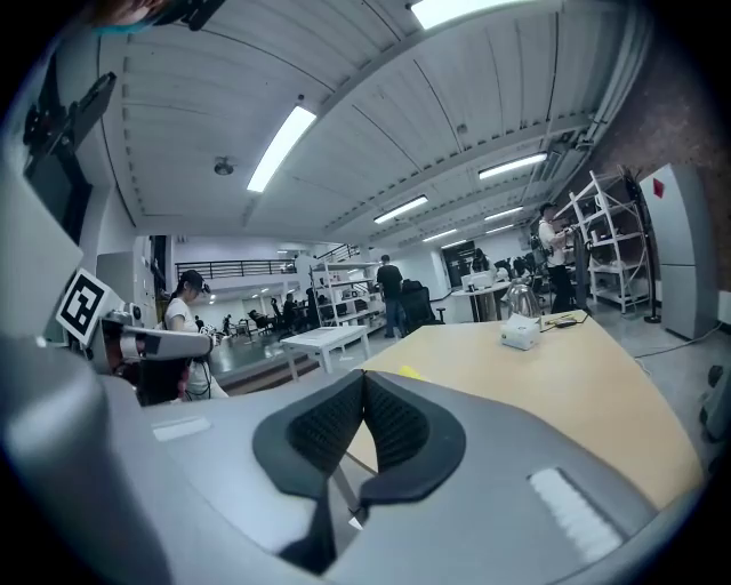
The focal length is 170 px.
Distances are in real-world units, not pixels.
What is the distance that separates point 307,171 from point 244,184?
2.966 ft

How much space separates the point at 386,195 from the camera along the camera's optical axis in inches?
117.57

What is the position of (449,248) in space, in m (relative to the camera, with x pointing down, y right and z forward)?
(-1.160, 2.630, 5.034)

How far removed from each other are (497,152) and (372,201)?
230.8 centimetres

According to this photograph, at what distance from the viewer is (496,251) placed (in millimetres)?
4289

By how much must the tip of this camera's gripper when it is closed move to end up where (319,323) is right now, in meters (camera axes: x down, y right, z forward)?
(0.863, -1.098, 3.846)

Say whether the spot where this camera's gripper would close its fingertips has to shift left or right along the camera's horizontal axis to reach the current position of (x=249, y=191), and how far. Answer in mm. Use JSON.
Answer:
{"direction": "left", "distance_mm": 1699}

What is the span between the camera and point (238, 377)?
2063 millimetres

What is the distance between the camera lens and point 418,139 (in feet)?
5.963

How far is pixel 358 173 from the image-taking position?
7.741 ft

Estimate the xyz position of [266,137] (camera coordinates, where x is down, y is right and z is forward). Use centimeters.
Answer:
(-155.1, -103.9, 132.0)

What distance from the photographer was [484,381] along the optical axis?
0.409 meters

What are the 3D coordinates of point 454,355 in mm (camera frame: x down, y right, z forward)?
(294, 367, 640)

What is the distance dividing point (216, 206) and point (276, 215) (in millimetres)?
1125

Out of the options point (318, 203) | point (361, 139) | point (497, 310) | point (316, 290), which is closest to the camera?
point (361, 139)

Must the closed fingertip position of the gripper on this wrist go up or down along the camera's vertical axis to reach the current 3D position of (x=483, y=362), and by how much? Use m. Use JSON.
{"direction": "down", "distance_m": 0.221}

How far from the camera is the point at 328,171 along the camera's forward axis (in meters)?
2.199

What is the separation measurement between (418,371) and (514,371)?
1.080 feet

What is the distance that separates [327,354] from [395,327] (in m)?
2.552

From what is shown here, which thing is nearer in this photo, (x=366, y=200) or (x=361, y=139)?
(x=361, y=139)

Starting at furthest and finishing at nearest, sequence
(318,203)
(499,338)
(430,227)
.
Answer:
1. (430,227)
2. (318,203)
3. (499,338)

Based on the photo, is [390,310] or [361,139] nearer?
[361,139]

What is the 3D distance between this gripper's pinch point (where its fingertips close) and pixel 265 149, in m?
2.360

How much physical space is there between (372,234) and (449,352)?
478.5 centimetres

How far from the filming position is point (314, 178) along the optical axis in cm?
227.4

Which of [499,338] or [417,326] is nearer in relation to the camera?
[499,338]

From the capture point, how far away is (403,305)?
2635 mm
